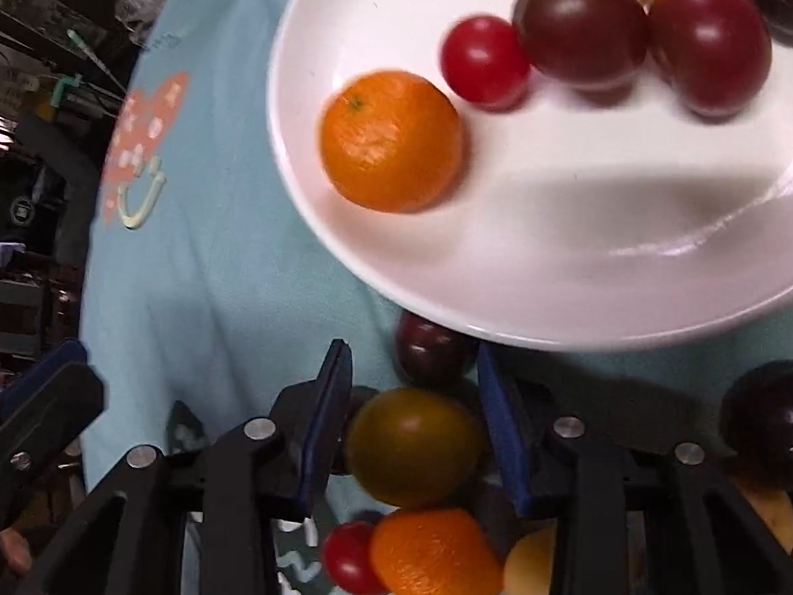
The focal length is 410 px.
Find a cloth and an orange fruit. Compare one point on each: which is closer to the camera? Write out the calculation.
Cloth: at (213, 305), depth ≈ 19.6 cm
Orange fruit: at (393, 139), depth ≈ 11.4 cm
Compare the depths: 11.4 < 19.6
Closer: orange fruit
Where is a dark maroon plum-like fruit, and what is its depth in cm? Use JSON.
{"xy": [579, 21], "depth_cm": 8.7}
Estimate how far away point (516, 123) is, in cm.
13.3
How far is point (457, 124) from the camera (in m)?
0.124
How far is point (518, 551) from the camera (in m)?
0.090
